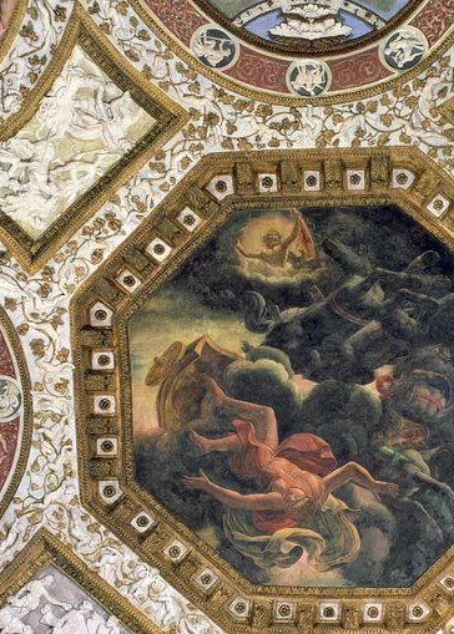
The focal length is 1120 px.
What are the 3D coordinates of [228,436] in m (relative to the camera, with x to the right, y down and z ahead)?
(0.03, 1.58, 14.77)

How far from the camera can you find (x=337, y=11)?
44.2 feet

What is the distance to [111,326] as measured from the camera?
14.6 m

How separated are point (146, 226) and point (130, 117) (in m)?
1.35

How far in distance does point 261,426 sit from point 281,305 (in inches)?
63.4

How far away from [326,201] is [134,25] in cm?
311

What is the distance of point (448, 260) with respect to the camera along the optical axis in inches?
562

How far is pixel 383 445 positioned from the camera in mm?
14605

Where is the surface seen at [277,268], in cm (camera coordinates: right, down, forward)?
(66, -61, 1454)

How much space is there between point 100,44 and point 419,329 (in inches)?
205

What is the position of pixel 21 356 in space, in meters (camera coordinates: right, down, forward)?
(-2.57, 0.52, 14.50)

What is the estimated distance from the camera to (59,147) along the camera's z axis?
13.9 m

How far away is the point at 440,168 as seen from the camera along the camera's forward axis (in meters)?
13.8

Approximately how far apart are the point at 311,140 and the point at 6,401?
16.5 ft

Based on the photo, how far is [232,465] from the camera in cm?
1483

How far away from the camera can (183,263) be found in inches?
575

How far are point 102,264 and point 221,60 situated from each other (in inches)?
115

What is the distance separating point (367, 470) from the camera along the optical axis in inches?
576
